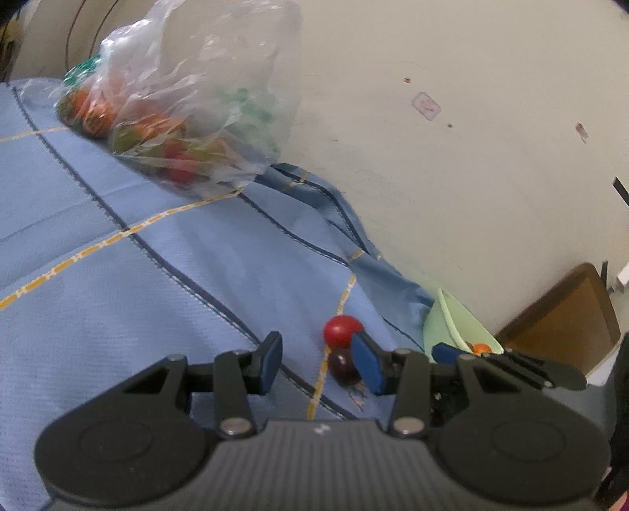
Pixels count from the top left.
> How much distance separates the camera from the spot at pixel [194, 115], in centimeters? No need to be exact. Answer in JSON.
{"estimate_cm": 22}
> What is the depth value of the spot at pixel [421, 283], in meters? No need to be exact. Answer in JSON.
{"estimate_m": 0.42}
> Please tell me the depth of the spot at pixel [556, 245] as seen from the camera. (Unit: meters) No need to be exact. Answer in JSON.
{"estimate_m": 0.36}
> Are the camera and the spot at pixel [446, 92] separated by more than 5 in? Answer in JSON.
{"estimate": true}
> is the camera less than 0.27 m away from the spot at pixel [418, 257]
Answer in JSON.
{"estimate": false}
